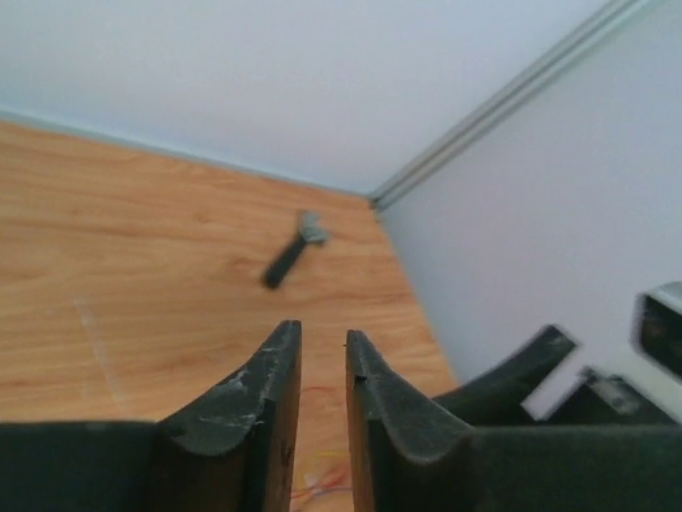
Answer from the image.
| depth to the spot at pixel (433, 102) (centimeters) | 80.9 |
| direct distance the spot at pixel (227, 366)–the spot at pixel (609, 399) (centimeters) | 34.8 |
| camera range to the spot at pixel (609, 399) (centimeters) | 28.4 |
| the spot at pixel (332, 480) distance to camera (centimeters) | 52.5 |
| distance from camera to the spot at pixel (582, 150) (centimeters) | 79.3 |
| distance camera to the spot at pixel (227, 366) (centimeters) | 50.9 |
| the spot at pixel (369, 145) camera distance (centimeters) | 84.6 |
